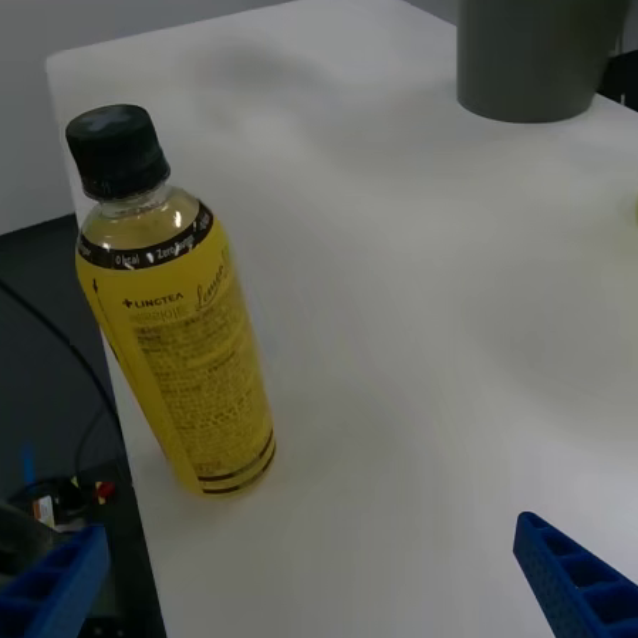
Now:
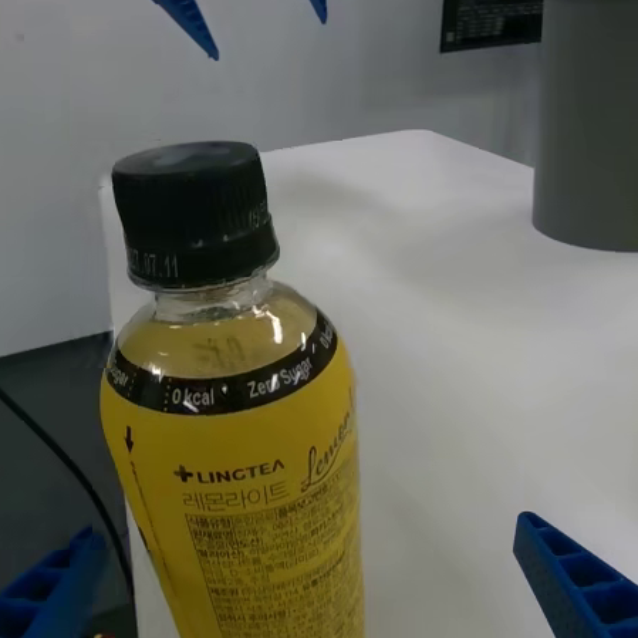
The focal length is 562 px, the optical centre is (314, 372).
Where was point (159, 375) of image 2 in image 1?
[107, 248]
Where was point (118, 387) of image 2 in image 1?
[85, 256]
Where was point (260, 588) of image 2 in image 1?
[182, 371]
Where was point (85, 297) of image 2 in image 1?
[45, 179]
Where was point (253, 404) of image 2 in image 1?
[162, 261]
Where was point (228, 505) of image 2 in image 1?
[154, 319]
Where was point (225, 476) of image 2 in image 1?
[150, 303]
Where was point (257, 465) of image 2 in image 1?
[167, 296]
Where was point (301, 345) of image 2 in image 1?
[192, 225]
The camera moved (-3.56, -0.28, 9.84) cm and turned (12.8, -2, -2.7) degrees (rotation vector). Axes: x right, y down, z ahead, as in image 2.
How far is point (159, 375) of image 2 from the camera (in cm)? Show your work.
Match in image 1: (107, 248)
Lens distortion: small
Corrected for the turn = (107, 248) rotated by (-12.8, 2, 2.7) degrees = (137, 367)
Disparity in x = 137 - 159 = -22 px
Pixels from centre = 137 - 314 = -177 px
Depth = (focal length * move right - pixels from centre * move ahead) / disparity = (562 * (-3.56) - (-177) * 9.84) / (-22) = (-2000.72 - (-1741.68)) / (-22) = -259.04 / (-22) = 11.8 cm
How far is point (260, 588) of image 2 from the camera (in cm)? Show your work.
Match in image 1: (182, 371)
Lens distortion: small
Corrected for the turn = (182, 371) rotated by (-12.8, 2, 2.7) degrees = (197, 492)
Disparity in y = 492 - 588 = -96 px
Pixels from centre = 492 - 372 = 120 px
Depth = (focal length * move down - pixels from centre * move ahead) / disparity = (562 * (-0.28) - 120 * 9.84) / (-96) = (-157.36 - 1180.8) / (-96) = -1338.16 / (-96) = 13.9 cm
